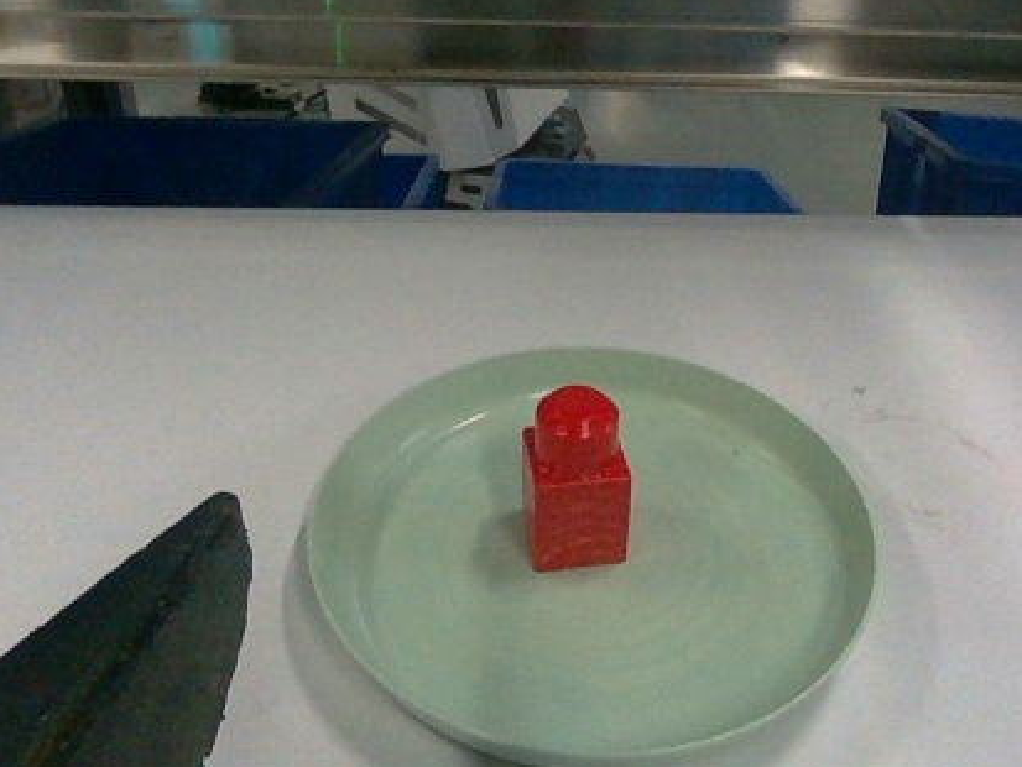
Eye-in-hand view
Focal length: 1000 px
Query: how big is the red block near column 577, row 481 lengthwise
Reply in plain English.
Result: The length of the red block near column 577, row 481 is about 2.4 in.
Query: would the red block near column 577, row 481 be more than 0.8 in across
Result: yep
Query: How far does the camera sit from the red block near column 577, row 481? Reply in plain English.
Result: The camera is separated from the red block near column 577, row 481 by 12.0 in.
